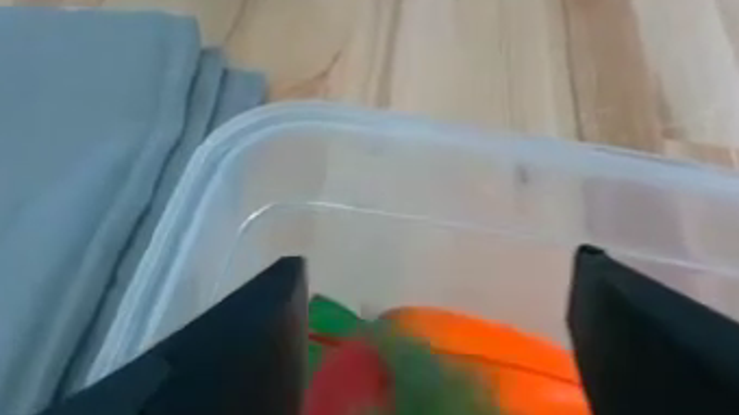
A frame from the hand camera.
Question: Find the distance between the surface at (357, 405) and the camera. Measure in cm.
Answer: 16.7 centimeters

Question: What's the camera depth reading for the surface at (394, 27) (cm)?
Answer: 31.9 centimeters

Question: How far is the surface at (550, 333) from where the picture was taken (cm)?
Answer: 22.6 centimeters

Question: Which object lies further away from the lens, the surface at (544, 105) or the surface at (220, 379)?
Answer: the surface at (544, 105)

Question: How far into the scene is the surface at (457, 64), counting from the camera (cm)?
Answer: 30.6 centimeters

